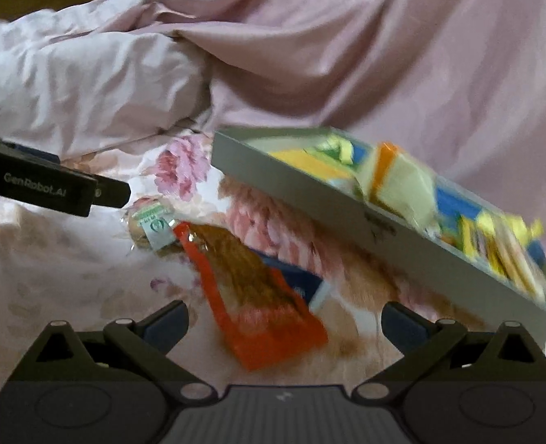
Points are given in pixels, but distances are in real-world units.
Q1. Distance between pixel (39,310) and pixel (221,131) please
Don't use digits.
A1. Twenty-three centimetres

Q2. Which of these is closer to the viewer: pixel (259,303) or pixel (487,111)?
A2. Pixel (259,303)

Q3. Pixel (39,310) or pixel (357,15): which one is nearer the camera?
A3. Pixel (39,310)

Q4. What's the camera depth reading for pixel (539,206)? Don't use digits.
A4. Thirty-eight centimetres

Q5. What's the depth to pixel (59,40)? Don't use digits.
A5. Thirty-five centimetres

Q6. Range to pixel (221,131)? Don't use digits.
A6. Twenty-nine centimetres

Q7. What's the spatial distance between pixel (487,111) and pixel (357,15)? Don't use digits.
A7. Twenty-seven centimetres

